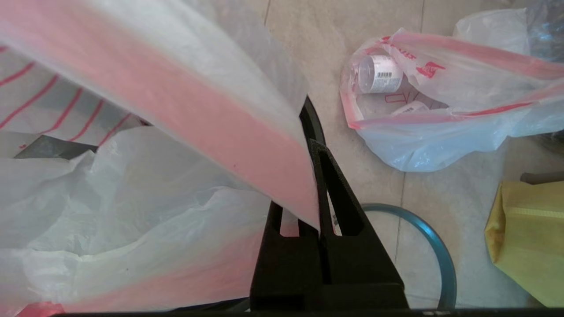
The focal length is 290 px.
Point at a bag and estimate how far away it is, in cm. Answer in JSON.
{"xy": [490, 89], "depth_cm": 33.9}
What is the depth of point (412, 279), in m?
0.479
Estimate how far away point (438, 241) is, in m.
0.476
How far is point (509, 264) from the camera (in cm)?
44.7
